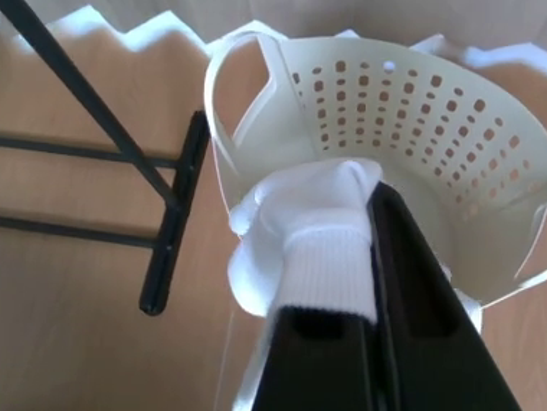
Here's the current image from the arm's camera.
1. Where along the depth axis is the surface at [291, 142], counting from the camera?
~748 millimeters
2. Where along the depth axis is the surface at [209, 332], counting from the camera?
~802 millimeters
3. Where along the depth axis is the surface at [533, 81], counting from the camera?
~913 millimeters
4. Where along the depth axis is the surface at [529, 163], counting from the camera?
~568 millimeters
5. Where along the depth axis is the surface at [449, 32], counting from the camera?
~902 millimeters
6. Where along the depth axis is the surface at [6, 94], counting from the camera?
~1038 millimeters
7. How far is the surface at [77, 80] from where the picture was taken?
~538 millimeters
